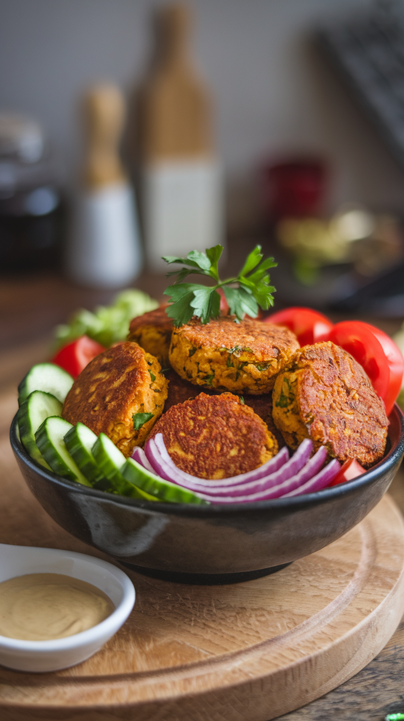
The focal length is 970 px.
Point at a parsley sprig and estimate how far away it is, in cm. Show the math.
Position in the image: (209, 295)
Endpoints: (164, 293), (269, 279)
Size in pixels = √((269 - 164)² + (293 - 279)²) = 106 px
Physical size ≈ 5.3 cm
Depth = focal length × physical size / size in pixels = 970 × 5.3 / 106 = 48.5 cm
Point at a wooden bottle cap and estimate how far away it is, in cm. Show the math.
Position in the image: (103, 136)
Endpoints: (101, 187), (104, 84)
Size in pixels = √((104 - 101)² + (187 - 84)²) = 103 px
Physical size ≈ 10.1 cm
Depth = focal length × physical size / size in pixels = 970 × 10.1 / 103 = 95.1 cm
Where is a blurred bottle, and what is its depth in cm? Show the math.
Position in the image: (103, 201)
Endpoints: (103, 86), (104, 286)
Size in pixels = √((104 - 103)² + (286 - 86)²) = 200 px
Physical size ≈ 19.9 cm
Depth = focal length × physical size / size in pixels = 970 × 19.9 / 200 = 96.5 cm
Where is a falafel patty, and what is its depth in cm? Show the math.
Position in the image: (231, 353)
Endpoints: (169, 353), (291, 353)
Size in pixels = 291 - 169 = 122 px
Physical size ≈ 5.7 cm
Depth = focal length × physical size / size in pixels = 970 × 5.7 / 122 = 45.3 cm
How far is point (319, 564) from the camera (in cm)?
47.9
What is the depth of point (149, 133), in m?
1.05
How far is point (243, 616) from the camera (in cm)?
44.2
